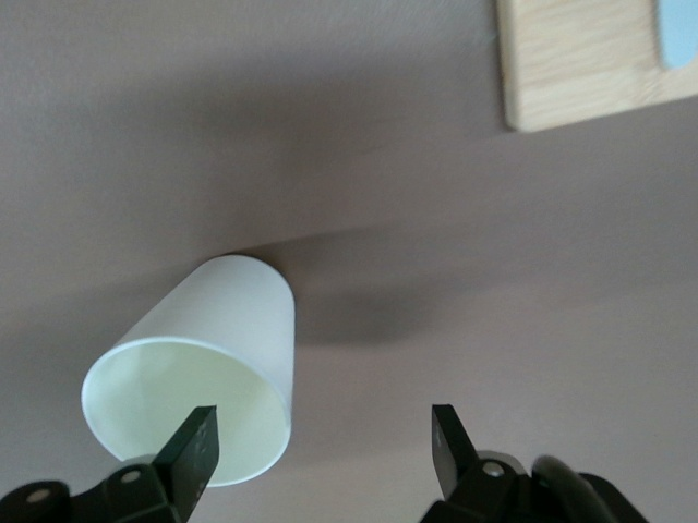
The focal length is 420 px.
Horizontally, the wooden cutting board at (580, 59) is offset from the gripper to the right.
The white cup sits 54 mm from the gripper's fingertips.
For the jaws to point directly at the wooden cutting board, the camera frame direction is up.
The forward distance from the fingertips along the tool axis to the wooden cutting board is 6 mm.
